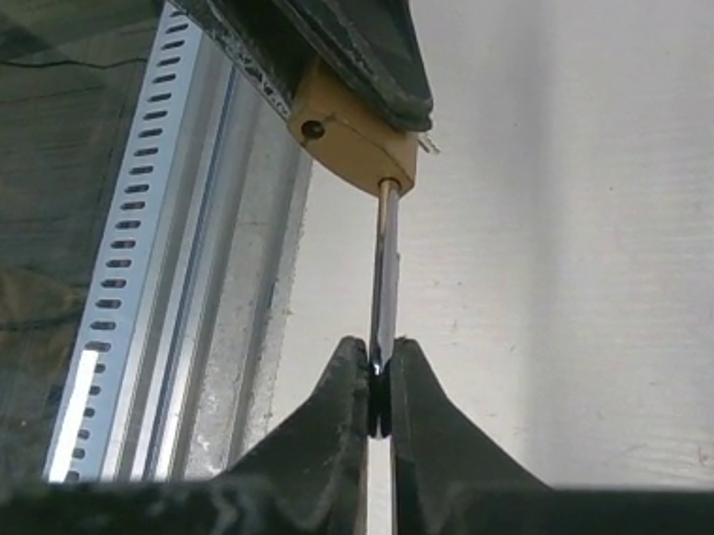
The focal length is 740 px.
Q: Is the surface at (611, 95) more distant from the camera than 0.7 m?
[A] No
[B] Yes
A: A
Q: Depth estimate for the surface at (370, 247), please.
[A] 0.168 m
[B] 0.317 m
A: B
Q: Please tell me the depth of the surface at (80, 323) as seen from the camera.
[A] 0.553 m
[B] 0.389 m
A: B
